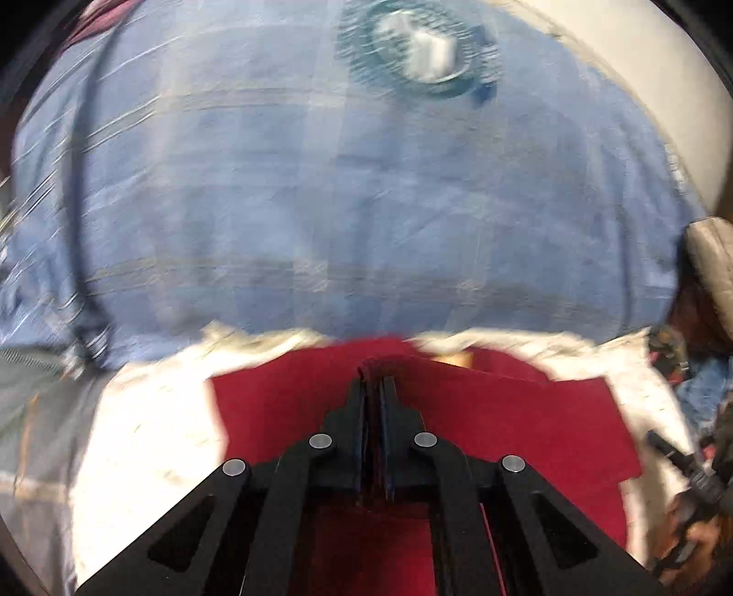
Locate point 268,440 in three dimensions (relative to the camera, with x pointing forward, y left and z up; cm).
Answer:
(12.2, 4.9, -6.2)

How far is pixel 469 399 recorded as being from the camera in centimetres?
16.6

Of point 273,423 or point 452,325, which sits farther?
point 452,325

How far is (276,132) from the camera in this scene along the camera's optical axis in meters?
0.153

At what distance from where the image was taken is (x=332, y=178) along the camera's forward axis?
6.80 inches

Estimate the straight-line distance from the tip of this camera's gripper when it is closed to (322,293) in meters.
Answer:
0.093

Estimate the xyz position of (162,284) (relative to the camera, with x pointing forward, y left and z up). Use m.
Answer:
(0.174, 0.159, 0.022)

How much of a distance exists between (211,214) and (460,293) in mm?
199

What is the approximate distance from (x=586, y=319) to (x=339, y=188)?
1.004 ft

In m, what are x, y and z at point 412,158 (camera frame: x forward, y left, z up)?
(0.176, -0.030, 0.108)

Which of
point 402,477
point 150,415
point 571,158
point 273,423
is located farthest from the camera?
point 571,158

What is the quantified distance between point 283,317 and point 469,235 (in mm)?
156

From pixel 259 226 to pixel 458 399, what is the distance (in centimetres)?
17.2

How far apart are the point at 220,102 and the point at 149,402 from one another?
0.222 meters

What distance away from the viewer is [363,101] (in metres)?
0.153

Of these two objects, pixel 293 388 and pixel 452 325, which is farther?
pixel 452 325

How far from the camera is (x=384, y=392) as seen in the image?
100mm

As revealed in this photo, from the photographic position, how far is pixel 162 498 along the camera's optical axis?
12.0 centimetres

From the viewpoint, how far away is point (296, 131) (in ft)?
0.509

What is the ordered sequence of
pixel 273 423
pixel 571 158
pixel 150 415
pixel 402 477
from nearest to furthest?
pixel 402 477 → pixel 273 423 → pixel 150 415 → pixel 571 158

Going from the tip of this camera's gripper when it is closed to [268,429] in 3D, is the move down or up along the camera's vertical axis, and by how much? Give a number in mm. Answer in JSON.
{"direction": "down", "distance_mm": 23}

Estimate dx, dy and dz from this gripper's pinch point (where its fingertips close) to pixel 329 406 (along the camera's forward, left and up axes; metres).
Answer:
(0.013, 0.021, -0.015)

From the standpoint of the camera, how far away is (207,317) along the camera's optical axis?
0.633 feet

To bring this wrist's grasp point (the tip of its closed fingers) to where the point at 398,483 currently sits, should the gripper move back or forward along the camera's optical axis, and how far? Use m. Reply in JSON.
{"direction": "back", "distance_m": 0.071}

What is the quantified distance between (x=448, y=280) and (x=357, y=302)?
7.3 cm

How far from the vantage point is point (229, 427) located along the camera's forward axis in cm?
12.1

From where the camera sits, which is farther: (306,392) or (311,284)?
(311,284)
